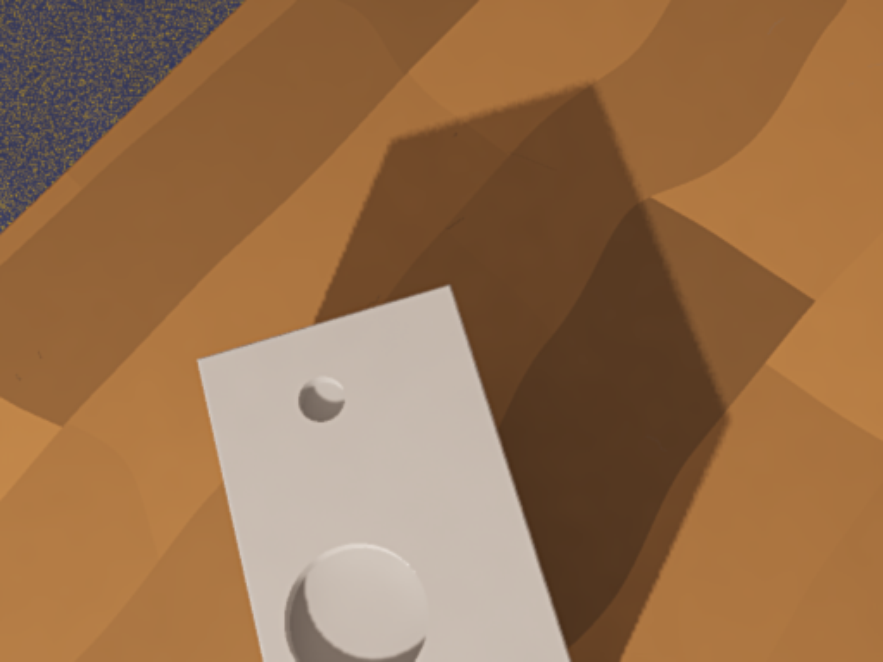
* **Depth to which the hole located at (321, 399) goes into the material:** 0.5 centimeters
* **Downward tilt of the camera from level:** 70 degrees
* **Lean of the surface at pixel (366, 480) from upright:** 90 degrees
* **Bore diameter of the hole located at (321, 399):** 1.1 centimeters
